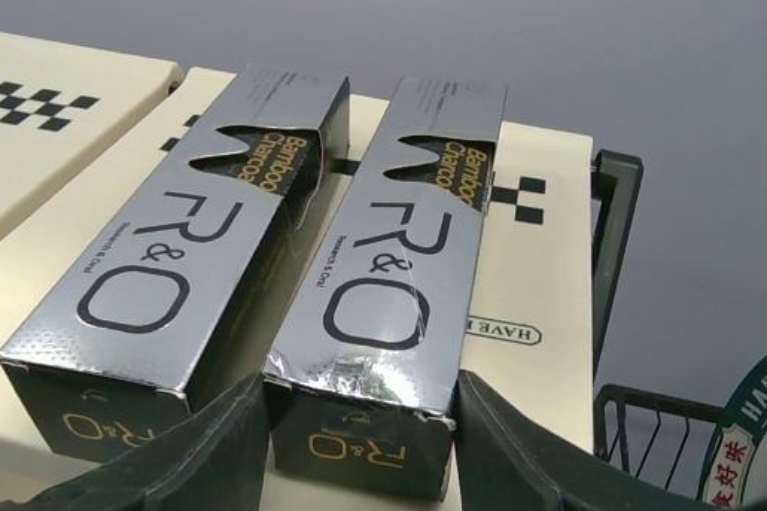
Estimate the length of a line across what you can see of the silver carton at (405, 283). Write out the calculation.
Real span: about 4.4 cm
Edge pixels: (309, 269), (471, 294)
Apparent span = sqrt((471 - 309)^2 + (294 - 269)^2) = 164 px
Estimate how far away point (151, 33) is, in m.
0.41
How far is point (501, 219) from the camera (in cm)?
25.6
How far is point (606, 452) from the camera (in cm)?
41.8
